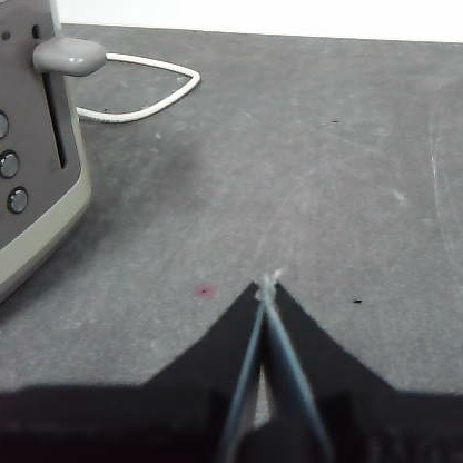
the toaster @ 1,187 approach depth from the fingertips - 4 in
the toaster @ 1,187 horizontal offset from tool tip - 5 in to the left
